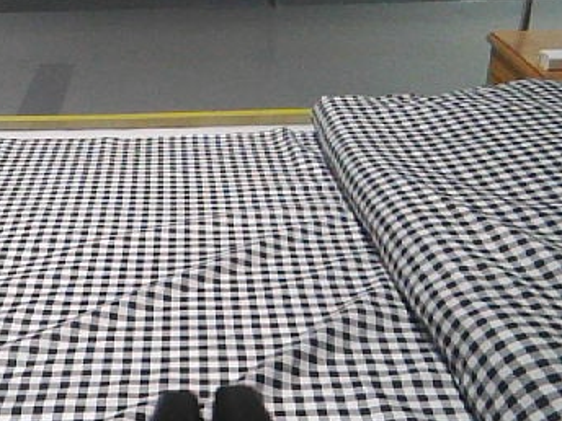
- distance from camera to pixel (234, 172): 4.4 ft.
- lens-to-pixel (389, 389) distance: 2.8 ft.
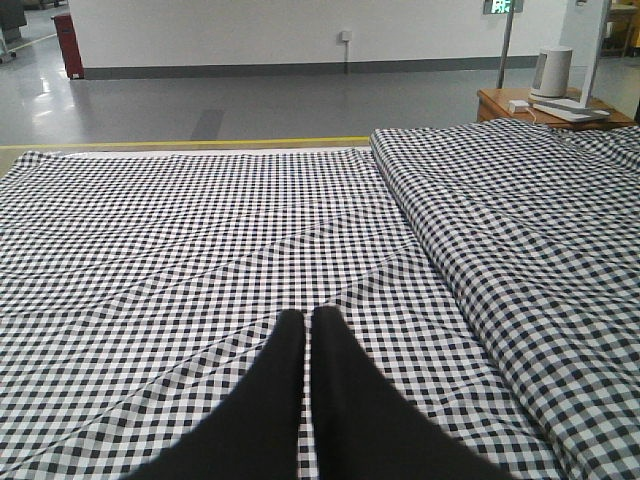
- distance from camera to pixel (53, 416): 2.1 ft.
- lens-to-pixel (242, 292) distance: 2.9 ft.
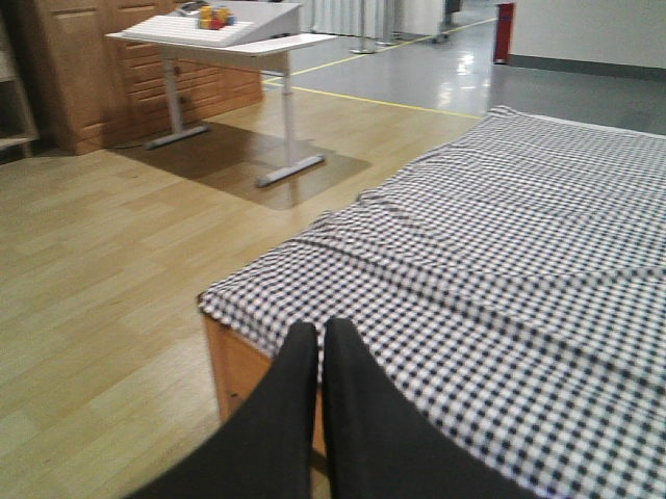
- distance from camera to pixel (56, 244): 7.0 ft.
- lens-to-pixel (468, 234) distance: 3.6 ft.
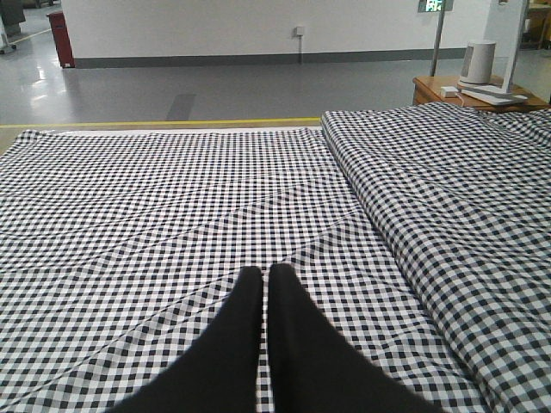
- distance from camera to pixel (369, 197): 3.2 ft.
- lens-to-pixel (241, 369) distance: 0.2 ft.
